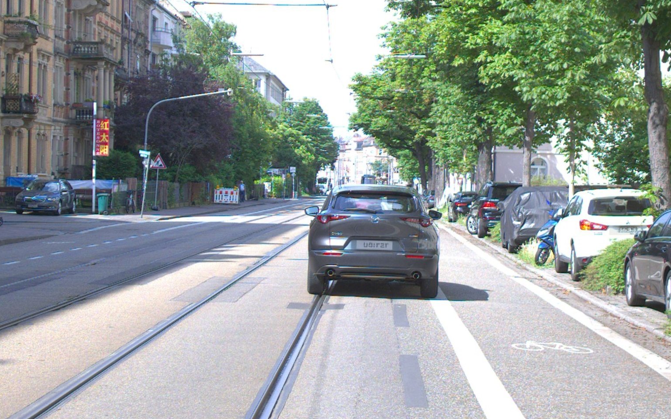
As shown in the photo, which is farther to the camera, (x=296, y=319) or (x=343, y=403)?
(x=296, y=319)

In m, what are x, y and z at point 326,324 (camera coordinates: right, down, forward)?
(-0.10, 1.24, 16.37)

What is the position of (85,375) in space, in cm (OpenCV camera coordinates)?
(-194, 127, 1163)

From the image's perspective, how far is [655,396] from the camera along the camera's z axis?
11.5m

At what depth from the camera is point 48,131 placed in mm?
77295

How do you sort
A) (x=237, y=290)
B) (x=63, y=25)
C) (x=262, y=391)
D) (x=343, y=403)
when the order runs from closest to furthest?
(x=343, y=403) → (x=262, y=391) → (x=237, y=290) → (x=63, y=25)

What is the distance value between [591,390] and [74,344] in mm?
4751

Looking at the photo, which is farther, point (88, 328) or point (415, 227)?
point (415, 227)

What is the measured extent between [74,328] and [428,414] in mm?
5877

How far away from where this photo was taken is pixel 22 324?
50.8ft

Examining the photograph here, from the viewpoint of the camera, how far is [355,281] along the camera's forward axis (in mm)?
20510

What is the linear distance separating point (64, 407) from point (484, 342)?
585 cm

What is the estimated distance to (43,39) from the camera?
71269 millimetres

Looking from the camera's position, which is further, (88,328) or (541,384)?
(88,328)

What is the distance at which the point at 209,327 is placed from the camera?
50.6 ft

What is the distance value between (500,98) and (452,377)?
33.9m

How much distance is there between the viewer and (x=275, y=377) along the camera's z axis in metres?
11.7

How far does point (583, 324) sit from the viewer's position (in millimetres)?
17646

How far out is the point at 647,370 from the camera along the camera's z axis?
13.1 meters

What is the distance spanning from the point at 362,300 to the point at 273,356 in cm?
659

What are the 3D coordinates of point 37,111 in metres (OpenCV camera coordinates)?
(-14.10, -4.60, 70.98)

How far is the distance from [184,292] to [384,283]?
107 inches

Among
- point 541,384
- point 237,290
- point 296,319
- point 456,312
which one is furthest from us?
point 237,290
